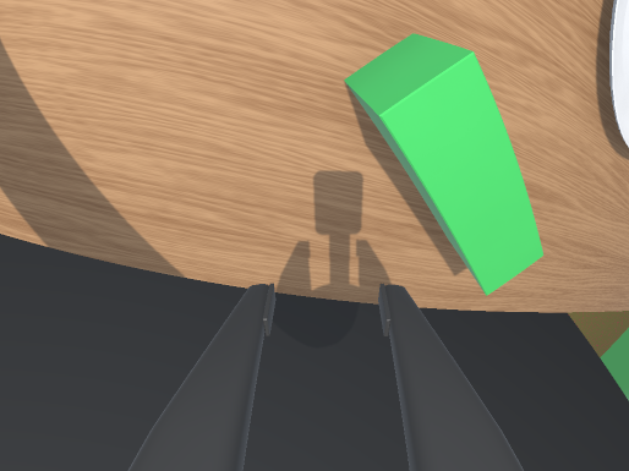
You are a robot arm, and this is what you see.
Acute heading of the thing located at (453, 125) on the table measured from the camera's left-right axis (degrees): 54
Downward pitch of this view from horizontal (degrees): 52
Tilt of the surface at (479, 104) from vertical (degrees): 90
